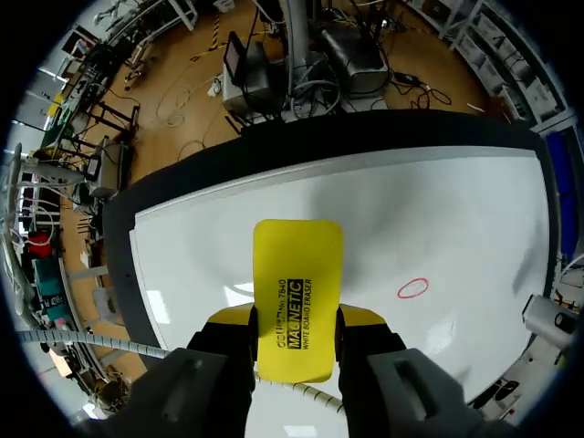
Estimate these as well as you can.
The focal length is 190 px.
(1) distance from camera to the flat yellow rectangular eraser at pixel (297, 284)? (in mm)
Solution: That's 92mm.
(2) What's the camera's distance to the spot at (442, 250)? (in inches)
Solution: Around 7.1in.
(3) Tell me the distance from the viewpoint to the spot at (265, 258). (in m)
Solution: 0.094m.
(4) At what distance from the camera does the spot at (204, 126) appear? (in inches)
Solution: Close to 40.8in.
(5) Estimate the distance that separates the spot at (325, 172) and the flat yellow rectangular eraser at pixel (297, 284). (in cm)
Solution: The distance is about 13.5cm.
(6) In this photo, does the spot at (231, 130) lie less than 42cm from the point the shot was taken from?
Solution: No.
